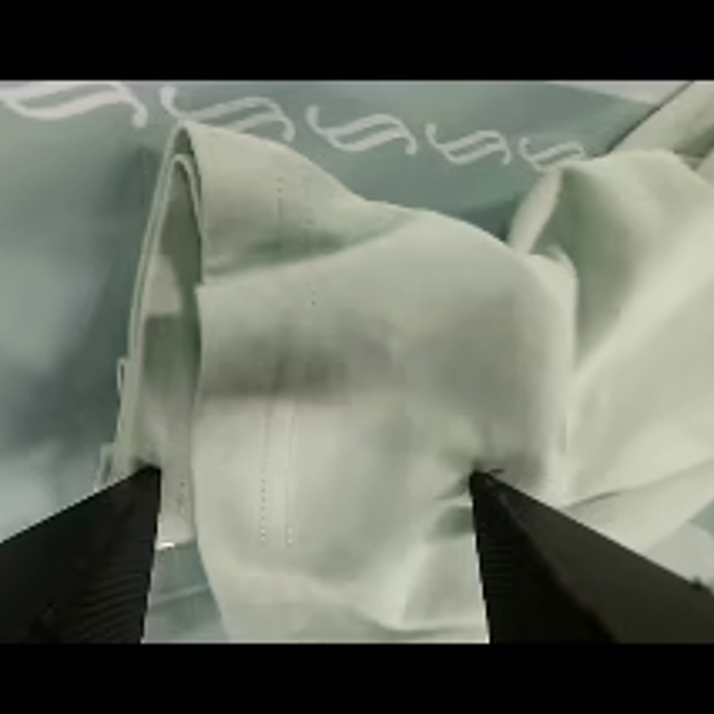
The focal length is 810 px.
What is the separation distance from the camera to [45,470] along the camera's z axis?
0.17 metres

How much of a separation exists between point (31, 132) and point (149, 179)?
0.02 metres

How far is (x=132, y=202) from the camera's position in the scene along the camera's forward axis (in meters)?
0.16

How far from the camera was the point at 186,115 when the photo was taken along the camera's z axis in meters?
0.16

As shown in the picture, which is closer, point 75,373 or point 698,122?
point 75,373

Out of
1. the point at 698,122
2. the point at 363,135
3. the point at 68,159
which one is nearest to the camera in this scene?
the point at 68,159

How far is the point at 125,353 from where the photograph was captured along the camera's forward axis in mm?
168

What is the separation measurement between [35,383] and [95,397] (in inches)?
0.52

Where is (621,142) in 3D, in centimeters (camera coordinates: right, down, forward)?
(7.9, -6.4, 24.4)

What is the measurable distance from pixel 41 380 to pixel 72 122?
0.165 feet

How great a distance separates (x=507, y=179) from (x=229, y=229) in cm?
9.3

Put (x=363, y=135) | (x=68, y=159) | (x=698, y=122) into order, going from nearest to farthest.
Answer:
1. (x=68, y=159)
2. (x=363, y=135)
3. (x=698, y=122)

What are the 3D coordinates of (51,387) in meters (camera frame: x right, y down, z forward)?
(-0.062, 0.006, 0.160)

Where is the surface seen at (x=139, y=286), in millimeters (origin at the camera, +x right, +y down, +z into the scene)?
(-44, -14, 161)

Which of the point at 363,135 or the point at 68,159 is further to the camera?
the point at 363,135

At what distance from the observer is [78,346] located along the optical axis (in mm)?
161

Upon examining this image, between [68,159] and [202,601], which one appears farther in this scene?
[202,601]

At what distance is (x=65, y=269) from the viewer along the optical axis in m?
0.15

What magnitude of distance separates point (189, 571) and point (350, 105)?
11.3cm

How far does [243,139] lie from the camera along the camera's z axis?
0.536 ft

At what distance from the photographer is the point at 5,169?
0.14m

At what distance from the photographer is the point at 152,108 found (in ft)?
0.51
